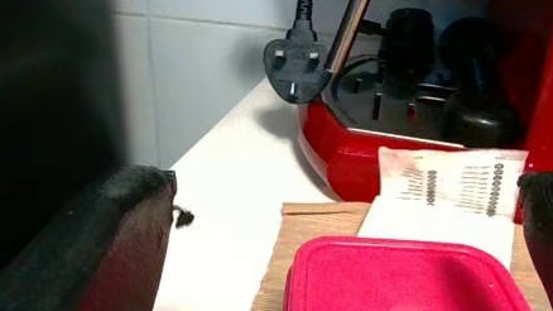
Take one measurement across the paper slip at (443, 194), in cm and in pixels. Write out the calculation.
Actual size ≈ 6.5 cm
Opposite edges: (381, 181), (515, 209)
Size in pixels = sqrt((515 - 381)^2 + (209 - 181)^2) = 137 px
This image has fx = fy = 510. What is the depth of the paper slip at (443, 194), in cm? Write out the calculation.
Depth = focal length * actual size / size in pixels = 510 * 6.5 / 137 = 24.2 cm
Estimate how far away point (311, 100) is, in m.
0.306
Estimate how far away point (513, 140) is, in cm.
27.6
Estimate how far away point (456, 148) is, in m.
0.273
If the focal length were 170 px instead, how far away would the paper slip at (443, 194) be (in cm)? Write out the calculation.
Depth = focal length * actual size / size in pixels = 170 * 6.5 / 137 = 8.1 cm
